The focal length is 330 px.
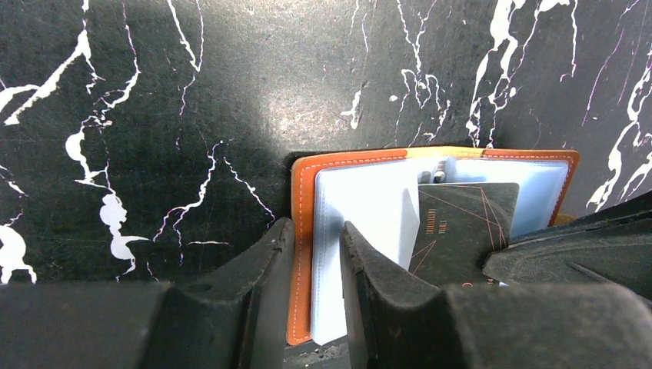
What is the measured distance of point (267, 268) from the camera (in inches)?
3.55

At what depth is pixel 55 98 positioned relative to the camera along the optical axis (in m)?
0.101

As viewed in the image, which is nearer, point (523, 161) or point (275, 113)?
point (275, 113)

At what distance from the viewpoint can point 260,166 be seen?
135 millimetres

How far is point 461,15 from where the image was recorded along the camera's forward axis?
141 millimetres

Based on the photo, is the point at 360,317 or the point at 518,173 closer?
the point at 360,317

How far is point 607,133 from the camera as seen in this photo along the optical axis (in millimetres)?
216

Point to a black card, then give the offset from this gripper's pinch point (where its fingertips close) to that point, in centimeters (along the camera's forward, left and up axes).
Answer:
(461,223), offset (1.3, -7.2, 0.0)

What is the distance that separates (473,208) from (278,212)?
93mm

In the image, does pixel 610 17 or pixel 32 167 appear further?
pixel 610 17

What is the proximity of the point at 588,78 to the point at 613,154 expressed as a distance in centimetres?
7.8

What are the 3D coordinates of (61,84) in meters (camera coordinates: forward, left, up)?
(0.100, 0.079, 0.031)

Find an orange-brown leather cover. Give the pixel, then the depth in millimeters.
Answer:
[301,231], 150 millimeters

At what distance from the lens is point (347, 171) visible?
0.465 ft

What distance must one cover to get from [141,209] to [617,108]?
0.277 metres

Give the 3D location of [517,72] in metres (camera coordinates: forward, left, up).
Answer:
(0.166, -0.100, 0.058)

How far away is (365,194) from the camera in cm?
14.7

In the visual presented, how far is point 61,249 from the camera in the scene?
12.0cm

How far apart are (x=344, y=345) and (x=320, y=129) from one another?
146mm
